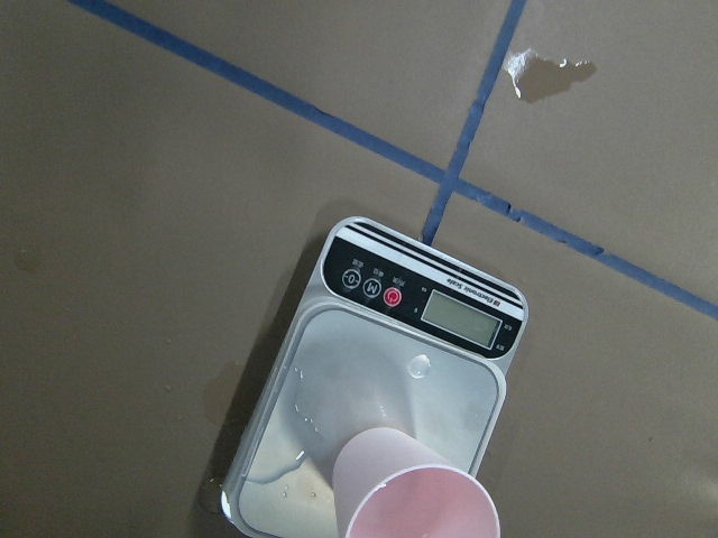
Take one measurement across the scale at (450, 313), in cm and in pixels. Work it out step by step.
Physical size ≈ 17.2 cm
Edges: (274, 363), (484, 451)
Apparent size = √((484 − 274)² + (451 − 363)²) = 228 px
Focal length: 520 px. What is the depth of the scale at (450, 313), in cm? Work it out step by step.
Distance = focal length × physical size ÷ apparent size = 520 × 17.2 ÷ 228 = 39.2 cm
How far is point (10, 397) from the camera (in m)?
0.326
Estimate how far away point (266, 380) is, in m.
0.352
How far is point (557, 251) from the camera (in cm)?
41.6
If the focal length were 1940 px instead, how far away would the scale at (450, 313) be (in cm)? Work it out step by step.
Distance = focal length × physical size ÷ apparent size = 1940 × 17.2 ÷ 228 = 146.4 cm
